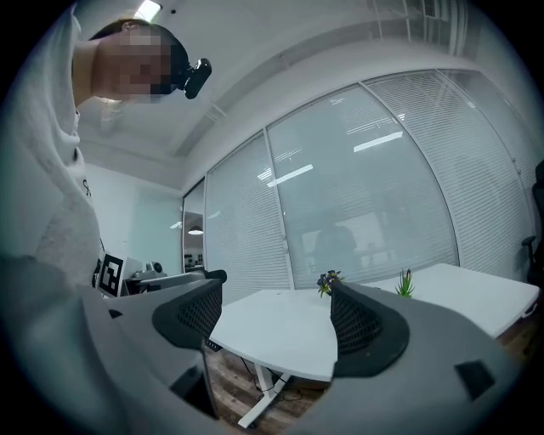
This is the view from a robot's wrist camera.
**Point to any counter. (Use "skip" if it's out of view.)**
(273, 327)

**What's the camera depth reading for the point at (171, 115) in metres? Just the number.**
1.54

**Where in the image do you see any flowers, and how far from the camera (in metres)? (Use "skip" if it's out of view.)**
(327, 279), 0.45 m

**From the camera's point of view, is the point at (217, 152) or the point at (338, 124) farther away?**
point at (217, 152)

